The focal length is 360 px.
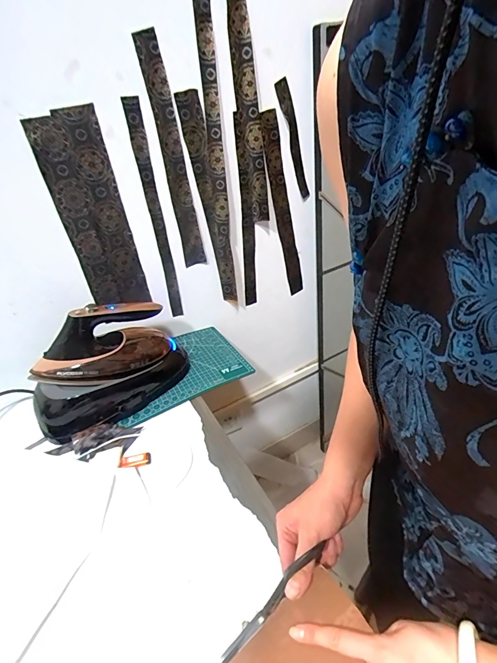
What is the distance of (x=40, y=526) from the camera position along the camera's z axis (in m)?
0.546

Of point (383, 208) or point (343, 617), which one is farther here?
point (343, 617)

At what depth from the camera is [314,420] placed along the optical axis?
4.703ft

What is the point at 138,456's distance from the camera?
2.053 feet

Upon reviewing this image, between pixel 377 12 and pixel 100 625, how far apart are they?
2.042 feet

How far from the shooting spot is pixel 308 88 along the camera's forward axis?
0.793 m

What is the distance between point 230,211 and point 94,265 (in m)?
0.315

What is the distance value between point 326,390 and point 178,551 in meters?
0.817

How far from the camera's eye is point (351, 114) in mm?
214

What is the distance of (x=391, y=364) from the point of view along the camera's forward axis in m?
0.236

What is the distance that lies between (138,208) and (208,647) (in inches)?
27.84

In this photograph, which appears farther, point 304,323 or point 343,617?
point 304,323

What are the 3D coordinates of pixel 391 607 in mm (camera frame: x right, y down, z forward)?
(212, 410, 540)

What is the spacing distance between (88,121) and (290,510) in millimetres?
685

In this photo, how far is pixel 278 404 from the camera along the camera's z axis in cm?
130.9

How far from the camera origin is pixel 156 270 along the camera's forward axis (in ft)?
2.644

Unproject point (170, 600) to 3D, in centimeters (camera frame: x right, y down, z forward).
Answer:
(-9.7, 33.6, 45.5)

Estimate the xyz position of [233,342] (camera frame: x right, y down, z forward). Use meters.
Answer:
(-0.041, 0.030, 1.027)

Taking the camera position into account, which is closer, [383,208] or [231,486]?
[383,208]

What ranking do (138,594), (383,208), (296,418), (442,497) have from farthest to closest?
(296,418)
(138,594)
(442,497)
(383,208)

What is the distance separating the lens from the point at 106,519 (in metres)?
0.535

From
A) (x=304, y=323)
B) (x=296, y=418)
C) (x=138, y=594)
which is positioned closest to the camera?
(x=138, y=594)

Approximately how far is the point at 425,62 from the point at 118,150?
0.619 meters
